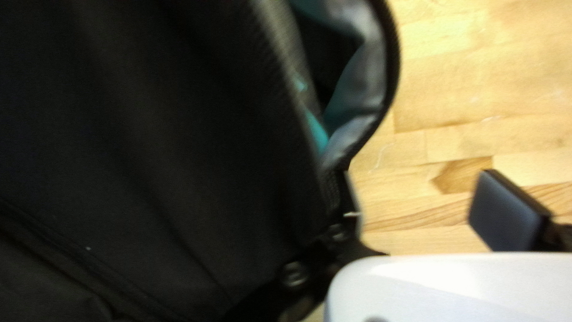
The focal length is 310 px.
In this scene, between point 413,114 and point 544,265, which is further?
point 413,114

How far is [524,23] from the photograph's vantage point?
0.758 feet

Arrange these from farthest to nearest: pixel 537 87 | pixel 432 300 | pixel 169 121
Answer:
pixel 537 87
pixel 169 121
pixel 432 300

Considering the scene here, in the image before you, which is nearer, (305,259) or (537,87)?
(305,259)

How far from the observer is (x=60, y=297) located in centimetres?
17.9

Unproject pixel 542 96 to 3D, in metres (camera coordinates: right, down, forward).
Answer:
(0.197, -0.054, 0.238)

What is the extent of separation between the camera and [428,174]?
26.1 centimetres

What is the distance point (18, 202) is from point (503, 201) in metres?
0.231

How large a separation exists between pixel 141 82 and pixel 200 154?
43 mm

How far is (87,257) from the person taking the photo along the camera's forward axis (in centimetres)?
17.0

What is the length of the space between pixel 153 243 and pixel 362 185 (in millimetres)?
174

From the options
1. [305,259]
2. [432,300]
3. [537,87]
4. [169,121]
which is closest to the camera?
[432,300]

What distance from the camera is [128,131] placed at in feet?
0.502

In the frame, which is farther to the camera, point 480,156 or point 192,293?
point 480,156

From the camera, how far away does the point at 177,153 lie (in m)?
0.156

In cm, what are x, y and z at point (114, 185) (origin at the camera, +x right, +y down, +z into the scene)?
(-8.9, 1.0, 16.4)

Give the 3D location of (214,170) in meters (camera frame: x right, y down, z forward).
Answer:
(-0.035, 0.002, 0.159)

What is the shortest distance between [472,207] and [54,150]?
0.696ft

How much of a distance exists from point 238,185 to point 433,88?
0.600 feet

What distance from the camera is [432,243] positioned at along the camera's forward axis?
0.891ft

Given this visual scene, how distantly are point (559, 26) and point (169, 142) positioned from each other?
28.3 centimetres

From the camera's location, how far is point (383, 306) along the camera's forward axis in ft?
0.227

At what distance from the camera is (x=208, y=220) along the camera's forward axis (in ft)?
0.540
